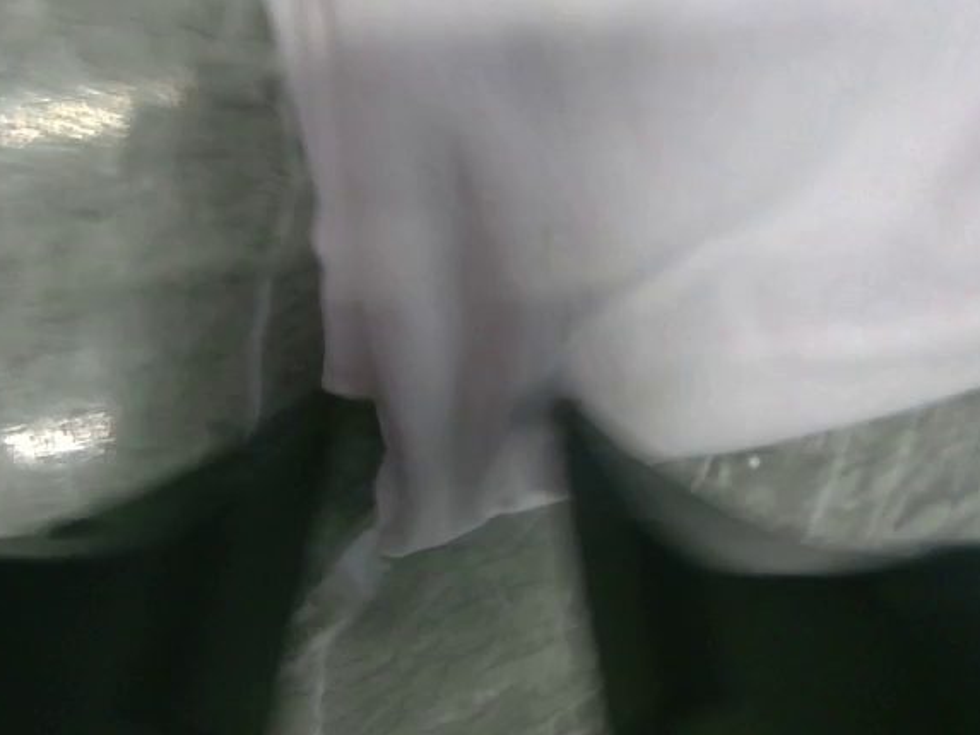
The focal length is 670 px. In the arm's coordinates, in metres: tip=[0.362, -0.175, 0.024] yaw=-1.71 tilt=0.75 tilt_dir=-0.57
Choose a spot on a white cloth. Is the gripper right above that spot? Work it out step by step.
White cloth: at (671, 168)
Where the gripper would land: (435, 402)
Gap right in the image ~ 0.056 m
Gap up in the image ~ 0.053 m
Image right, in the arm's axes = (cos(yaw), sin(yaw)) = (cos(-1.71), sin(-1.71)) = (-0.139, -0.990)
Image up, in the arm's axes = (-sin(yaw), cos(yaw)) = (0.990, -0.139)
Move = gap right * image right + gap up * image up = 0.056 * (-0.139, -0.990) + 0.053 * (0.990, -0.139) = (0.045, -0.063) m
Goal = tip + move = (0.362, -0.175) + (0.045, -0.063) = (0.407, -0.238) m
Distance to move = sqrt(0.045**2 + (-0.063)**2) = 0.077 m
Lined up (within 0.02 m)? 0.077 >= 0.02, so no
